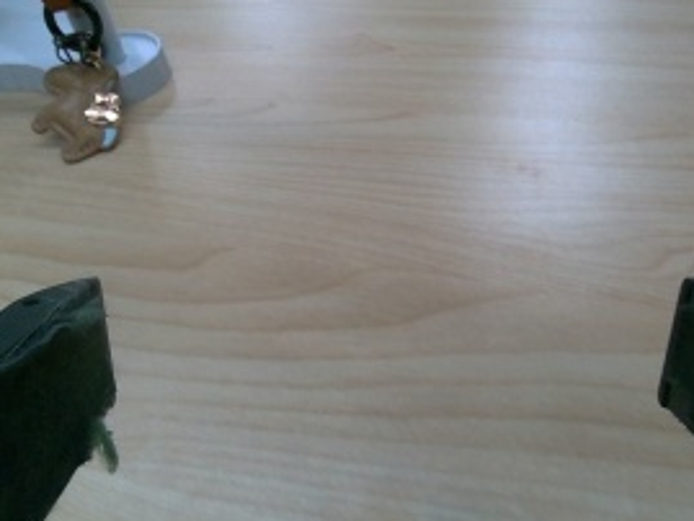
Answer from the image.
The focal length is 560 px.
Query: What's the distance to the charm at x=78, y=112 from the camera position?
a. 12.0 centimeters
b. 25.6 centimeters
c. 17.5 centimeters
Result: b
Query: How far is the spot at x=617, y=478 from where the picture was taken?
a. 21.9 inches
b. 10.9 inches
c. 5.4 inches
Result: c
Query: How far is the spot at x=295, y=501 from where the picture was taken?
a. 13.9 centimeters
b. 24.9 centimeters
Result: a
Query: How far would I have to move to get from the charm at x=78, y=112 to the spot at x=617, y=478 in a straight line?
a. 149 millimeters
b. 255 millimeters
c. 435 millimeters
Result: b
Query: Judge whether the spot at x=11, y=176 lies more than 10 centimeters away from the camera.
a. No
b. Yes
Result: b
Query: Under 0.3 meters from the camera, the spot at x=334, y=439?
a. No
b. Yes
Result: b
